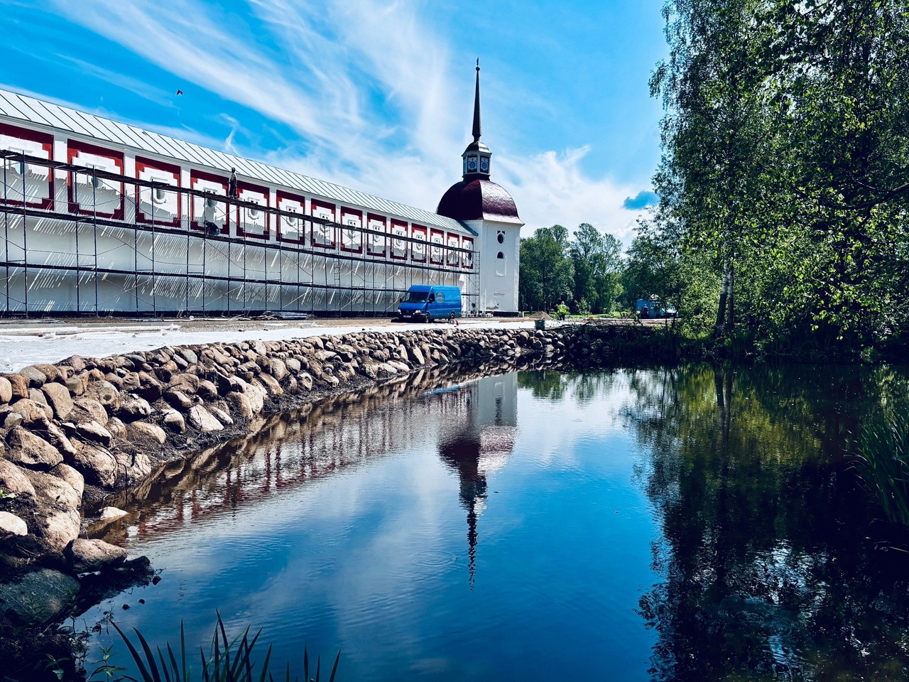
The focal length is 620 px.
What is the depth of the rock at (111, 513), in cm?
659.8
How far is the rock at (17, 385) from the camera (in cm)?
710.2
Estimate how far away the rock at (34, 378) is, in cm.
763.7
